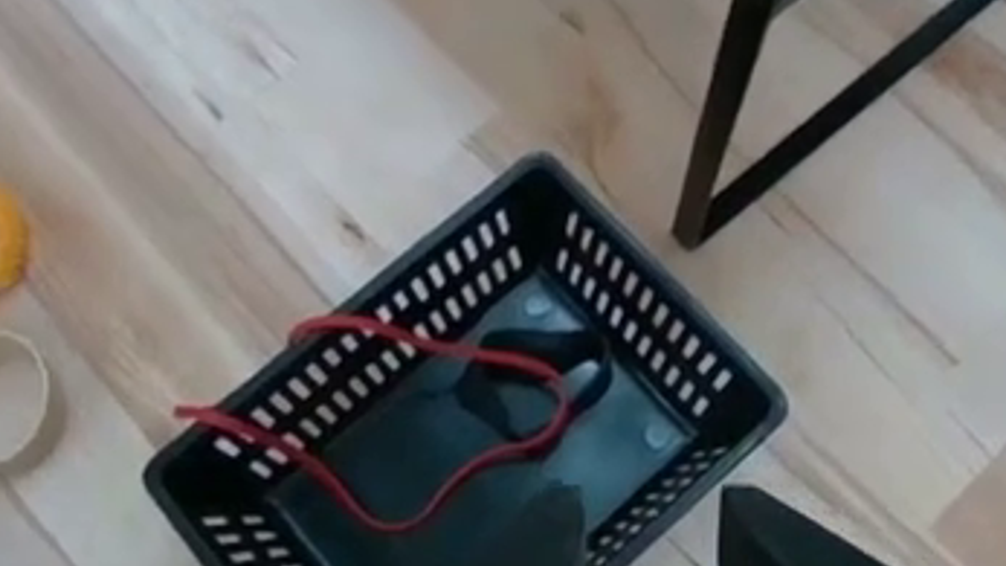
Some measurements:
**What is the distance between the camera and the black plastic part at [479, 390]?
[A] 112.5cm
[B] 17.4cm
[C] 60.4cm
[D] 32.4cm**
[D] 32.4cm

